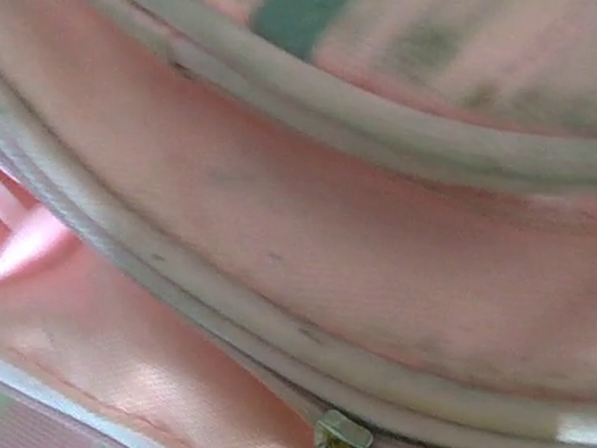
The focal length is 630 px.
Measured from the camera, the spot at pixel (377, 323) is 7.9 cm away.
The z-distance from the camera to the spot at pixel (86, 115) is 8.5 cm.
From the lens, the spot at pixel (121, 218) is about 8.4 cm away.
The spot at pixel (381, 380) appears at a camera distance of 7.7 cm.
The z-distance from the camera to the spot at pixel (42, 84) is 8.4 cm.
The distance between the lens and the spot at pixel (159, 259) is 8.4 cm.
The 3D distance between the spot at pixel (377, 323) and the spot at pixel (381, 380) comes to 0.7 cm.
